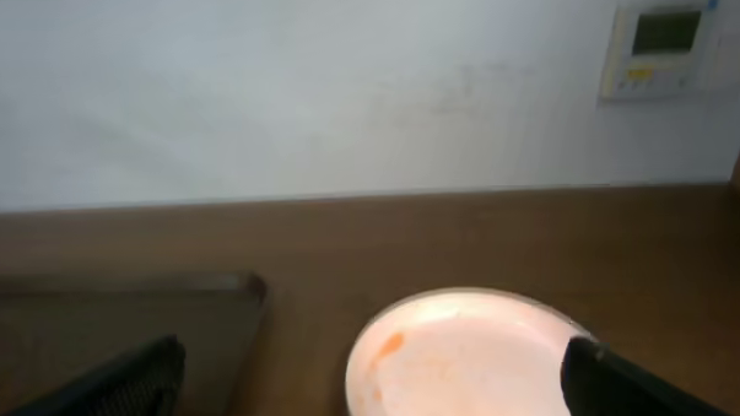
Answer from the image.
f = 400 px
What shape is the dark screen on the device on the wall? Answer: Roughly rectangular.
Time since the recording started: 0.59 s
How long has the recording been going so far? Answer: The recording has been going for 0.59 s.
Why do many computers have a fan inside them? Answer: The fan moves air through the computer to keep its parts from overheating.
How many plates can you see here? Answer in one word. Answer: One
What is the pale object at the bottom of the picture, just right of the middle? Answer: It is a plate with an orange mark on it.
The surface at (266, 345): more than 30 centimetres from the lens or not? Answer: yes
